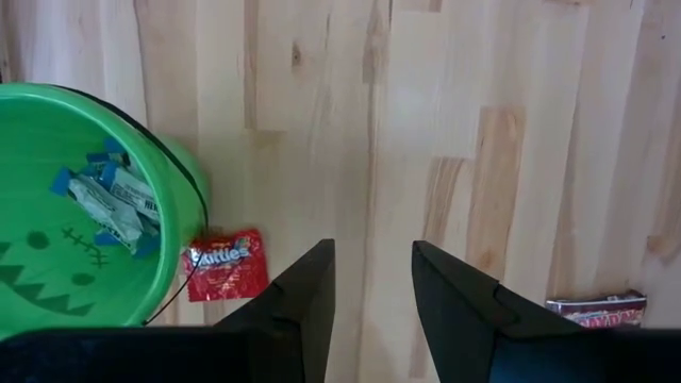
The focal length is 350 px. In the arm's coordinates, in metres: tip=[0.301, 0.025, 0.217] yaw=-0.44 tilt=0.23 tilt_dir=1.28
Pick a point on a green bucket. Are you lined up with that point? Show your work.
Green bucket: pixel (64, 278)
Where the gripper would land: (363, 186)
Gap right in the picture ≈ -0.236 m
Gap up in the picture ≈ -0.065 m
Picture right, in the arm's axes = (cos(yaw), sin(yaw)) = (cos(-0.44), sin(-0.44)) = (0.905, -0.426)
Picture up, in the arm's axes = (-sin(yaw), cos(yaw)) = (0.426, 0.905)
Move = gap right * picture right + gap up * picture up = -0.236 * (0.905, -0.426) + (-0.065) * (0.426, 0.905) = (-0.241, 0.042) m
Goal = tip + move = (0.301, 0.025) + (-0.241, 0.042) = (0.060, 0.067) m
Distance to move = sqrt((-0.241)^2 + 0.042^2) = 0.245 m
Lined up (within 0.02 m)? 0.245 >= 0.02, so no
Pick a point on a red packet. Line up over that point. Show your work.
Red packet: pixel (227, 265)
Where the gripper would land: (363, 186)
Gap right in the picture ≈ -0.134 m
Gap up in the picture ≈ -0.077 m
Picture right, in the arm's axes = (cos(yaw), sin(yaw)) = (cos(-0.44), sin(-0.44)) = (0.905, -0.426)
Picture up, in the arm's axes = (-sin(yaw), cos(yaw)) = (0.426, 0.905)
Move = gap right * picture right + gap up * picture up = -0.134 * (0.905, -0.426) + (-0.077) * (0.426, 0.905) = (-0.154, -0.013) m
Goal = tip + move = (0.301, 0.025) + (-0.154, -0.013) = (0.147, 0.012) m
Distance to move = sqrt((-0.154)^2 + (-0.013)^2) = 0.155 m
Lined up before moving (within 0.02 m)? 0.155 >= 0.02, so no
